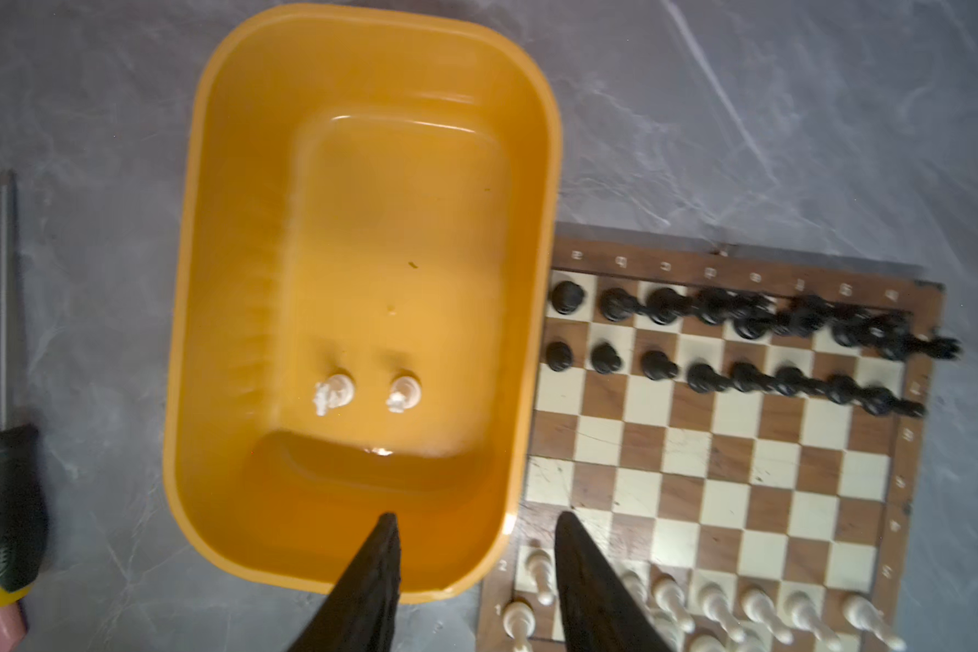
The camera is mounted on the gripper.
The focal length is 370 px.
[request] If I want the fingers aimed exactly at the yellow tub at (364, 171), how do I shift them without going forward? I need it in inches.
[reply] You'd go 2.6 inches left and 2.5 inches up.
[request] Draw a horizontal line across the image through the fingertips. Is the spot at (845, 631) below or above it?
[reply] The spot at (845, 631) appears below the fingertips in the image.
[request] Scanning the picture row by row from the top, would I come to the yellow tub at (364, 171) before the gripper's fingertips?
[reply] Yes.
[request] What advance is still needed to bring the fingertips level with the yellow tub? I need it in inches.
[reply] Around 7.1 inches to go.
